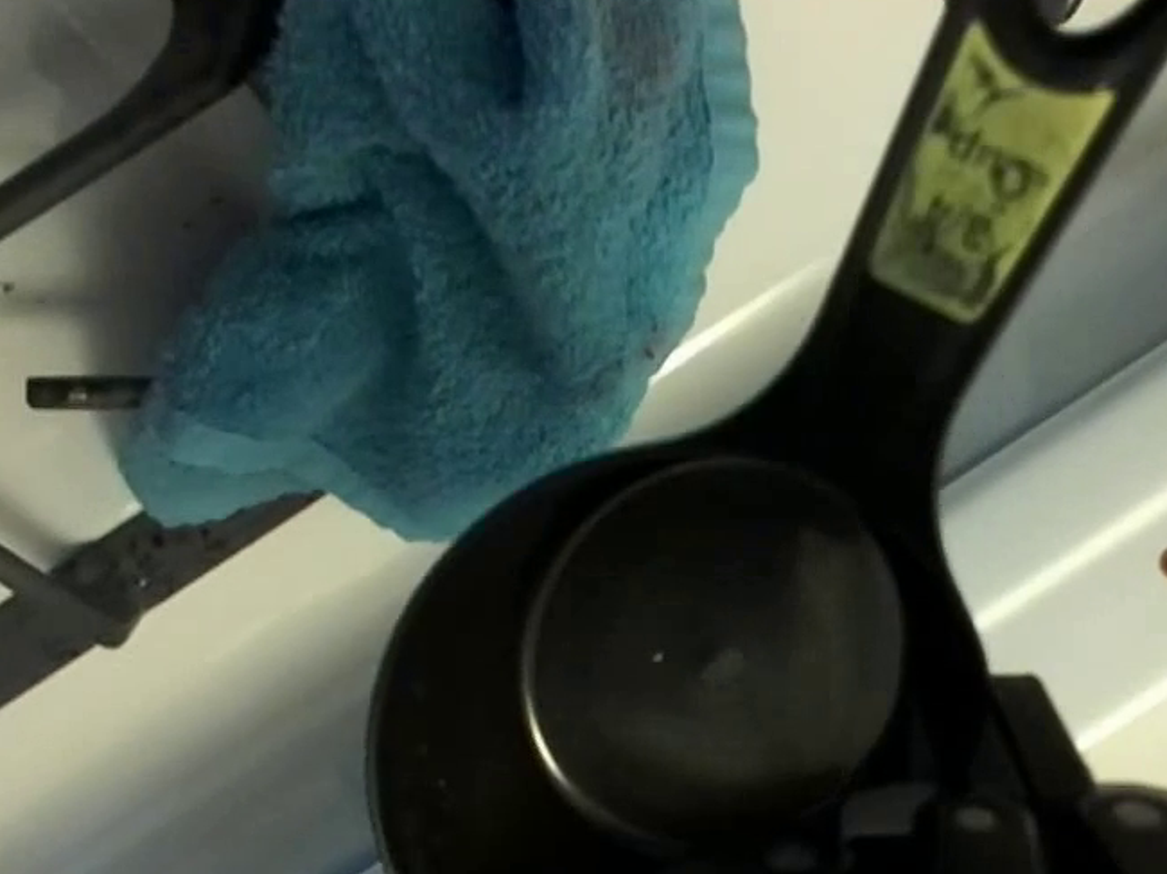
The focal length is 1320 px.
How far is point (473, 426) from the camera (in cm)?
27.6
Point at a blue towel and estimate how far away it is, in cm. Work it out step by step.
Position in the image: (421, 345)
Endpoints: (272, 175), (688, 325)
Size in the image = √((688 − 272)² + (325 − 175)²) = 442 px
True size ≈ 8.9 cm
Distance from the camera = focal length × true size ÷ size in the image = 1320 × 8.9 ÷ 442 = 26.6 cm
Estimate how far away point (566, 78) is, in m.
0.215
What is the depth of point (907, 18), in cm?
34.3
